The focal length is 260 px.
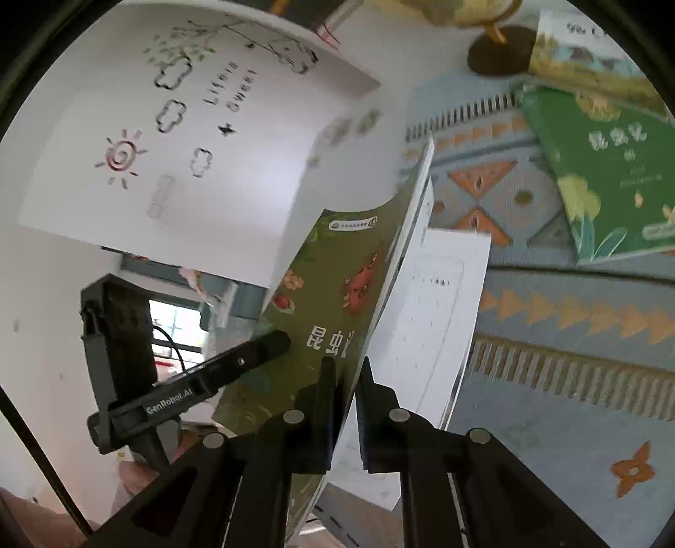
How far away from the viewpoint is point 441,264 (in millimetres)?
197

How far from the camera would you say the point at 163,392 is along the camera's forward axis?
0.377 ft

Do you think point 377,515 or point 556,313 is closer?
point 556,313

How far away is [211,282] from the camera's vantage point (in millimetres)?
1733

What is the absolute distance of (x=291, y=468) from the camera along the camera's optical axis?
67 mm

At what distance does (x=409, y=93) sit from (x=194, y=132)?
1.399 metres

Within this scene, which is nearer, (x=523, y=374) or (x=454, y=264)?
(x=523, y=374)

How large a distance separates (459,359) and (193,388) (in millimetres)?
176

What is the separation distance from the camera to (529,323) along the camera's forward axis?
15.1 cm

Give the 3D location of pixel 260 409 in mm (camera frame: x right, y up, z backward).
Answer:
(-62, -86, -180)

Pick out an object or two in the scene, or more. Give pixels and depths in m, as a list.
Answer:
- patterned cloth [548,304]: 0.140 m

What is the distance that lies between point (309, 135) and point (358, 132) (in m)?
1.289

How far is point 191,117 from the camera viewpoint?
1.078m

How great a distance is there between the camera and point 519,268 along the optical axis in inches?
6.49

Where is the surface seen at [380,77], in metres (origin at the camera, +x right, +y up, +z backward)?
(0.083, 0.459, -0.394)

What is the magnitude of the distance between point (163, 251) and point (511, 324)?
1.498 meters

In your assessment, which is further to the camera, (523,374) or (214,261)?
(214,261)

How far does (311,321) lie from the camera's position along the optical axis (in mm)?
192
